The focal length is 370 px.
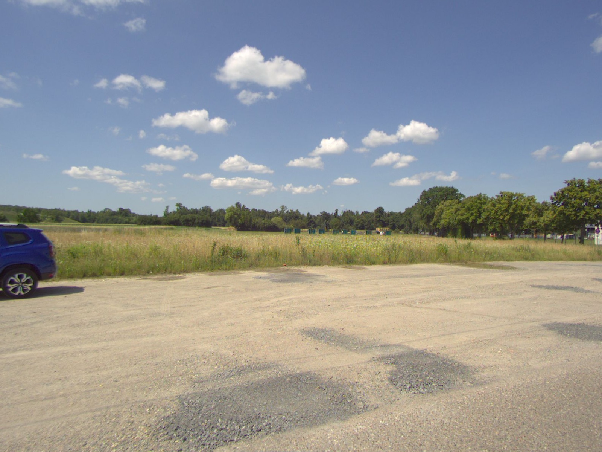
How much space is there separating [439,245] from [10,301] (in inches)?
859

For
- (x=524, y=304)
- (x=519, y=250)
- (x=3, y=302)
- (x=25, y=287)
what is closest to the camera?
(x=3, y=302)

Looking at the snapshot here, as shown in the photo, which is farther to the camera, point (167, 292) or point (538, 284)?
point (538, 284)

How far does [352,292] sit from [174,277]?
6319 millimetres

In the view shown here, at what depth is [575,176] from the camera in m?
54.6

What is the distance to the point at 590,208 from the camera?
50.9 m

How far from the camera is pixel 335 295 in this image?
9.41 meters

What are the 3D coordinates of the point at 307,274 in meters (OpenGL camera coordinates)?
(0.21, -1.75, -13.94)

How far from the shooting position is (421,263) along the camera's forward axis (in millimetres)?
19936

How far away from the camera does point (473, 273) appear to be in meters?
15.4

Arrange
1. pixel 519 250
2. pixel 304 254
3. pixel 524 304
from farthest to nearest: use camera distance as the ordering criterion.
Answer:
pixel 519 250 → pixel 304 254 → pixel 524 304

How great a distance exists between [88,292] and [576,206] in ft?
207

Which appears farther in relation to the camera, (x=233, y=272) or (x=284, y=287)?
(x=233, y=272)

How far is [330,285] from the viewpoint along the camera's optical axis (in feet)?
36.5

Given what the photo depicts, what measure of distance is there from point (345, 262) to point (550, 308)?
11015mm

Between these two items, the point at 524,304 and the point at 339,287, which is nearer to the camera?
the point at 524,304

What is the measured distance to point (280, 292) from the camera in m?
9.63

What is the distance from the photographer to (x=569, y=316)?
7351mm

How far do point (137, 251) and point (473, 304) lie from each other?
12038 mm

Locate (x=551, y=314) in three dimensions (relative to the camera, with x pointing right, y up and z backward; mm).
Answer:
(5002, -1699, -7607)

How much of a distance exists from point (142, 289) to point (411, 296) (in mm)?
6920

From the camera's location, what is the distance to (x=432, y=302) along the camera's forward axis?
28.5 feet

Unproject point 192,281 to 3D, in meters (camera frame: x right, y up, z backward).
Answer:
(-3.38, -1.65, -11.33)
